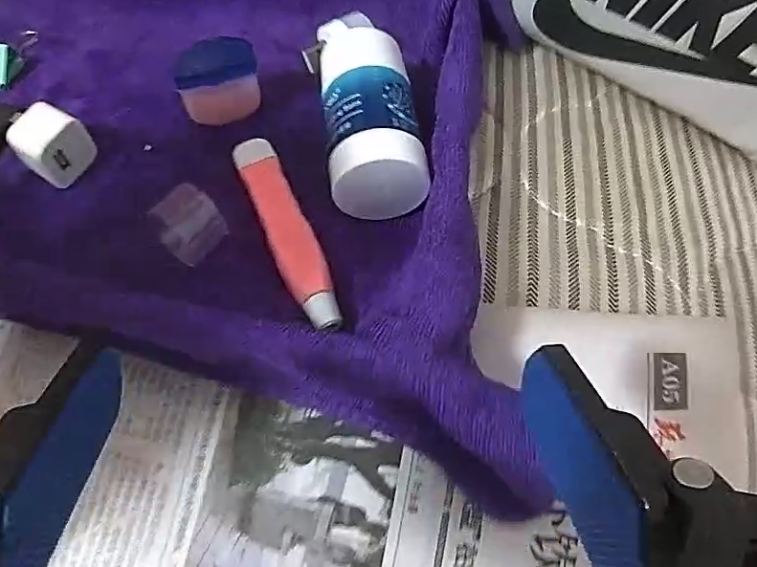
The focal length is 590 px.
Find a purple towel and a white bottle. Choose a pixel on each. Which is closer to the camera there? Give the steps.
Purple towel: pixel (349, 372), depth ≈ 15.8 cm
White bottle: pixel (376, 165), depth ≈ 19.8 cm
Compare the depths: 15.8 < 19.8
Closer: purple towel
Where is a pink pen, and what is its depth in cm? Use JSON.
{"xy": [291, 238], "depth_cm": 20.8}
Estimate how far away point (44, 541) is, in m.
0.07
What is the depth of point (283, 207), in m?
0.22
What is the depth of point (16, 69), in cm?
30.4
